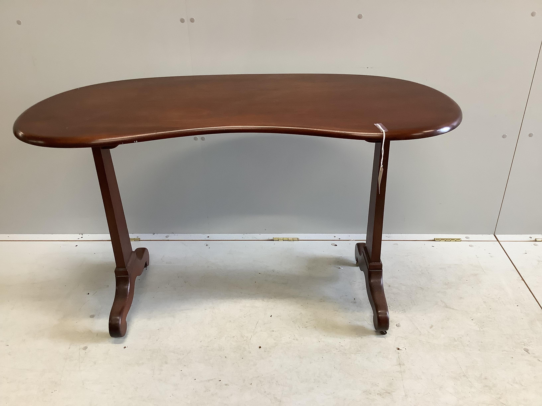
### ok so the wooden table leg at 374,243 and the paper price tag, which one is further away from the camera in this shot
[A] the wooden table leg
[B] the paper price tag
[A]

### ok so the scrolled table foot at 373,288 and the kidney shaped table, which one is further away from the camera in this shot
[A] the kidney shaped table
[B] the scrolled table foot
[B]

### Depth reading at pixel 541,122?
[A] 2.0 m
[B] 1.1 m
[A]

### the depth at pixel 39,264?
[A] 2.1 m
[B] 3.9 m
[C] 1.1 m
[A]

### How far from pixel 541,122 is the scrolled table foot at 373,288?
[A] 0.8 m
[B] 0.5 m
[A]

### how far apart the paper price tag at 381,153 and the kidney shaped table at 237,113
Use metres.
0.4 m.

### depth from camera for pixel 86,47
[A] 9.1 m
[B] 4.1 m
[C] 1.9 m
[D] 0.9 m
[C]

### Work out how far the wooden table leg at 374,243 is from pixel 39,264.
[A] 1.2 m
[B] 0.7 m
[A]

